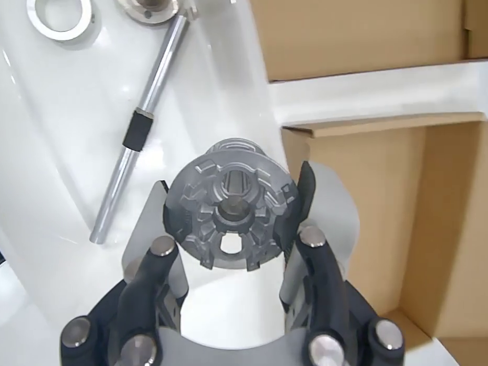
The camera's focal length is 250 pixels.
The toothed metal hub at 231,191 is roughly 6 cm across.
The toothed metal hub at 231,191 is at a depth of 11 cm.
